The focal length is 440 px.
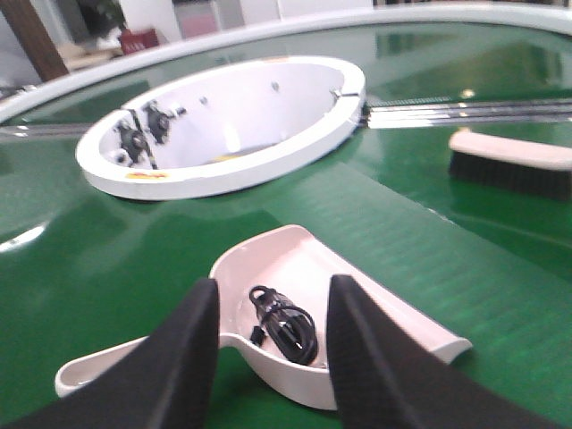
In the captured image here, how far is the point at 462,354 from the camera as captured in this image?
1.209ft

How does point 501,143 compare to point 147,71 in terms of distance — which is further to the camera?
point 147,71

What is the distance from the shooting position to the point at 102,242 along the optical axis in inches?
24.41

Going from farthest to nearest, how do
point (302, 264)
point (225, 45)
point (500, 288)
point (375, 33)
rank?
point (225, 45), point (375, 33), point (302, 264), point (500, 288)

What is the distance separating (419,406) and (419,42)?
4.156 ft

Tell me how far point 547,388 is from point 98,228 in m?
0.574

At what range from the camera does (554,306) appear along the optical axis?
1.282ft

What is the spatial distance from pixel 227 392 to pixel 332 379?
0.292m

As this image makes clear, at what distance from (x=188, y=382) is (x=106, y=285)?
1.622 ft

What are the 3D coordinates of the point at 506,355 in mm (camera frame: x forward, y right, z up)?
(360, 190, -130)

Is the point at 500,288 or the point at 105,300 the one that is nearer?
the point at 500,288

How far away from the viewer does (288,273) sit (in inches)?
19.24

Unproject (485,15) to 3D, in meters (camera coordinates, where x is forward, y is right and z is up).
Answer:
(1.218, 0.587, 0.494)

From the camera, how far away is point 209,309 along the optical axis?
0.108 meters

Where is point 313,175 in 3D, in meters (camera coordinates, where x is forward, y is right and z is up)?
(0.670, 0.062, 0.030)

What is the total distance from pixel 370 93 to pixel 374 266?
558 mm

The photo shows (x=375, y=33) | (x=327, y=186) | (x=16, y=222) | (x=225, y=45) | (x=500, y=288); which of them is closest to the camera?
(x=500, y=288)

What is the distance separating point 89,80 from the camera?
1.504 metres

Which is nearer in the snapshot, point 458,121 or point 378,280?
point 378,280

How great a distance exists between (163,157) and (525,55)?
0.858 metres

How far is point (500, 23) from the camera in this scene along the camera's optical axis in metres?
1.187

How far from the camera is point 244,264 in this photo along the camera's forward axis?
0.477m

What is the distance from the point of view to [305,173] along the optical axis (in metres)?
0.679
